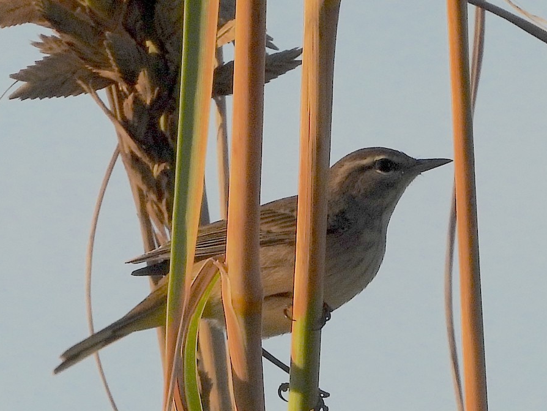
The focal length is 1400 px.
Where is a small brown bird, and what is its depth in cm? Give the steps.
Location: (346, 247)
Edge pixels: (54, 371), (448, 162)
Size in pixels = √((448 − 54)² + (371 − 162)²) = 446 px
Real size ≈ 13.0 cm
Depth = focal length × real size ÷ size in pixels = 1400 × 13.0 ÷ 446 = 40.8 cm
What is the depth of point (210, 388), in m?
0.278
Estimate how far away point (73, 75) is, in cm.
27.6
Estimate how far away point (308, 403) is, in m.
0.223
